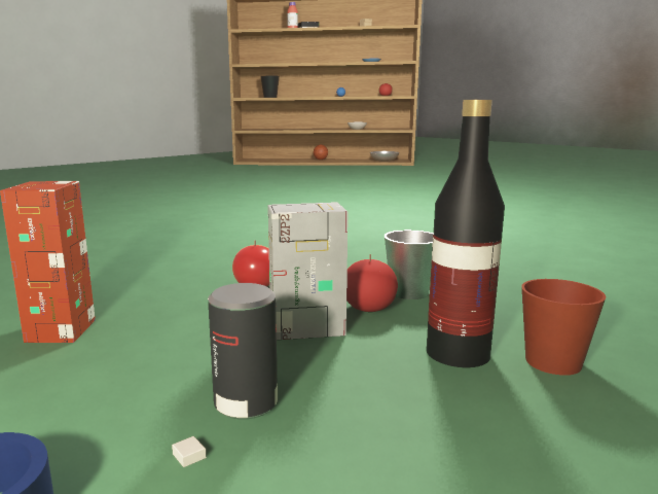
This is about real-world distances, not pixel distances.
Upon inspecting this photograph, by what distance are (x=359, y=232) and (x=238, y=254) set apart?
1.514ft

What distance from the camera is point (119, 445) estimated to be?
0.482 metres

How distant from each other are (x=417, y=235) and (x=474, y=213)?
0.989ft

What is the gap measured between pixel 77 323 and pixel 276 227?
29.7 centimetres

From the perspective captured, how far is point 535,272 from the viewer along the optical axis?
0.992 m

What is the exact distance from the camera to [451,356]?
64.0 centimetres

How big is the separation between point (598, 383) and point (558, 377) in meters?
0.040

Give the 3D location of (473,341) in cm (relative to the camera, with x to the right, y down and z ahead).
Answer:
(16.5, 10.8, 63.2)

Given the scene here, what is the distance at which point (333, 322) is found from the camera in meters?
0.710

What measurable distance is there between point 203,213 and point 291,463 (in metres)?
1.089

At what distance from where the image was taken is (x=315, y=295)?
695 mm

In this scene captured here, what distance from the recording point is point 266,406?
53.0 cm

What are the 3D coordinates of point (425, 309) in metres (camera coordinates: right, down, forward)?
(0.142, 0.093, 0.814)

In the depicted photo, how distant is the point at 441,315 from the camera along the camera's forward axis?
0.636 metres

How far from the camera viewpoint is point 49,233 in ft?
2.108

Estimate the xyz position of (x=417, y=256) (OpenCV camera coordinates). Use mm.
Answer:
(133, 15, 823)

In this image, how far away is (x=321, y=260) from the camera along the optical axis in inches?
26.92

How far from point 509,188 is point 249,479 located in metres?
1.630
